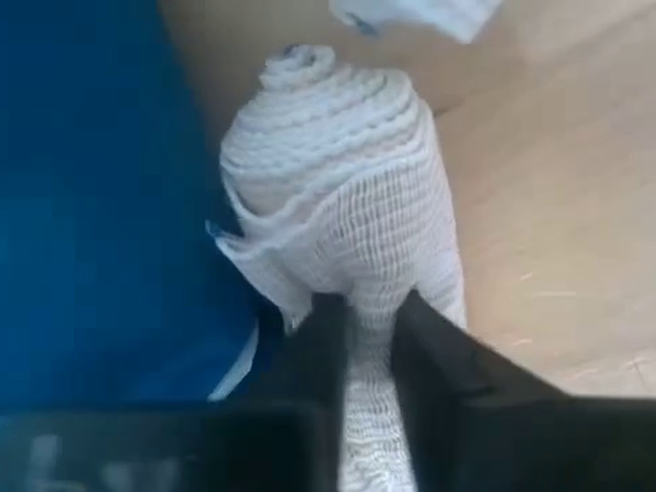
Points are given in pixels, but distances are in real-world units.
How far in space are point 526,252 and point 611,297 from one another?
0.03 metres

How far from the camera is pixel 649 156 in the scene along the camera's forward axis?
101 millimetres

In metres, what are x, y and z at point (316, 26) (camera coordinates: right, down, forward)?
(-0.003, -0.050, 0.099)

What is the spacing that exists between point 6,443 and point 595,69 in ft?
0.37

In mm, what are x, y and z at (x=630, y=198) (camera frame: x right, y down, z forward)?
(72, -11, 107)

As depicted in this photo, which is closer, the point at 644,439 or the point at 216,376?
the point at 644,439

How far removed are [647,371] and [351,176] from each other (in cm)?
11.0

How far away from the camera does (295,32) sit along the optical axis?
3.95 inches

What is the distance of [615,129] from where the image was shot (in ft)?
0.33

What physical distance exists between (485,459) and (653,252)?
0.09 m

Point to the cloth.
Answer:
(28, 205)

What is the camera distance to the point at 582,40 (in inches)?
3.59

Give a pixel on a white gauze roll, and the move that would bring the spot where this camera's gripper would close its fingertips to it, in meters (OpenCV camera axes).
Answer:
[335,166], offset (-0.005, -0.035, -0.014)

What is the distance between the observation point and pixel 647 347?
0.13 meters

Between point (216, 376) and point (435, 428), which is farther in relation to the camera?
point (216, 376)

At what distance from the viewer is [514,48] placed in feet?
0.31

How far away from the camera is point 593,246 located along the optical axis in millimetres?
115

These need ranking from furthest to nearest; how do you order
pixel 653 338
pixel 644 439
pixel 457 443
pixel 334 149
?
pixel 653 338 → pixel 334 149 → pixel 457 443 → pixel 644 439

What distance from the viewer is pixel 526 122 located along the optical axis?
0.334ft
